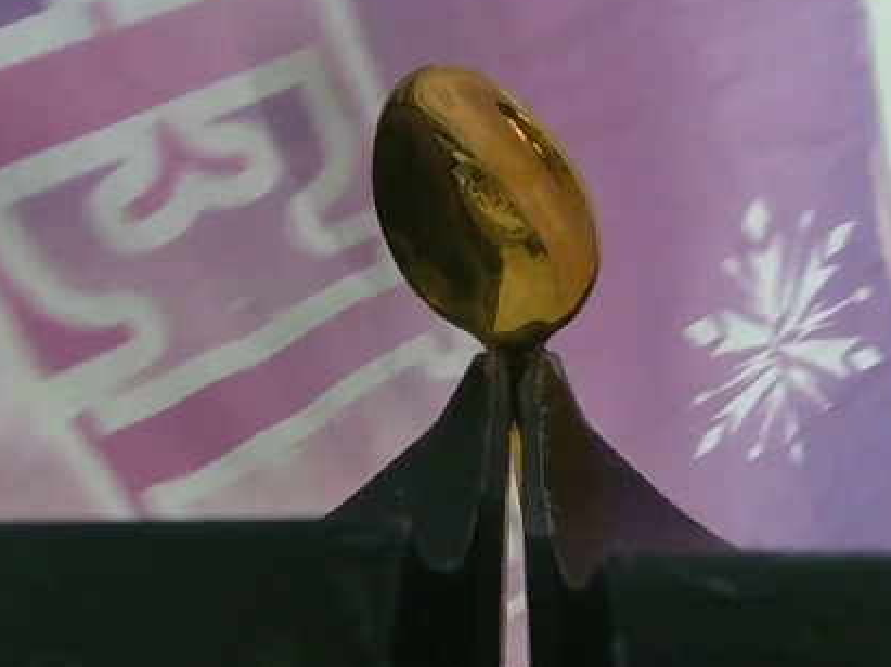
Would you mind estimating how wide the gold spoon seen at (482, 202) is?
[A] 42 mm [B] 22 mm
[A]
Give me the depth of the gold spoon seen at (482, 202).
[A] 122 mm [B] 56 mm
[A]
